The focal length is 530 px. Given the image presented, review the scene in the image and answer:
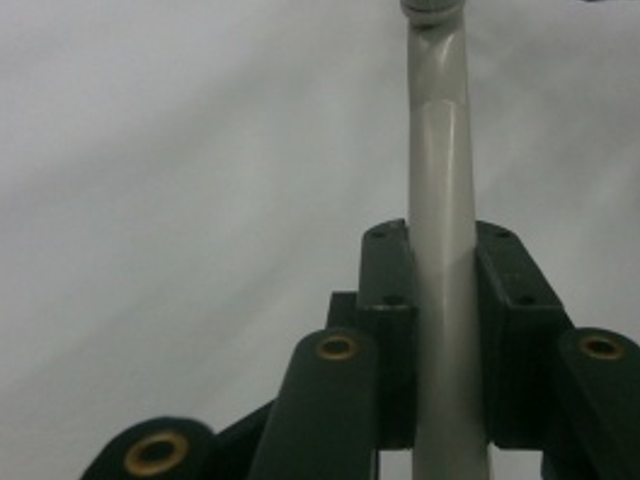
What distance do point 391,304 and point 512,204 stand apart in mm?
155

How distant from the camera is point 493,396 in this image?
79 mm

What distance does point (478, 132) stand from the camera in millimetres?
232

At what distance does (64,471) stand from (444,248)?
0.122m

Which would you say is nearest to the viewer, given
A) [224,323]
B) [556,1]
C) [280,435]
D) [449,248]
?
[280,435]

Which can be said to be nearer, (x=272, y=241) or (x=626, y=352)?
(x=626, y=352)

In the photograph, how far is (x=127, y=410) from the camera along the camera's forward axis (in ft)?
0.528

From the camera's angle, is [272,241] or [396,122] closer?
[272,241]

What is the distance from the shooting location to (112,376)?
0.165 meters

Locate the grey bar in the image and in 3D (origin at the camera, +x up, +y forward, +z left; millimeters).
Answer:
(442, 301), at (-11, 91, -22)

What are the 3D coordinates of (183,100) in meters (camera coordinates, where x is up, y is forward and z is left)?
(0.056, 0.217, 0.053)

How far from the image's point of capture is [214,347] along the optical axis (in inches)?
6.78

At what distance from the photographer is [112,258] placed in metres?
0.182

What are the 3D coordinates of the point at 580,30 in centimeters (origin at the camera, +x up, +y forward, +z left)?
(12.0, 28.0, -14.9)

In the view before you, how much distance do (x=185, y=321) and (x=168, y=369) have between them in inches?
0.62

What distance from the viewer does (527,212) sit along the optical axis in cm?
21.4

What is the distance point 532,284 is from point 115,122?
0.574 feet

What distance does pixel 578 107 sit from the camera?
0.818ft
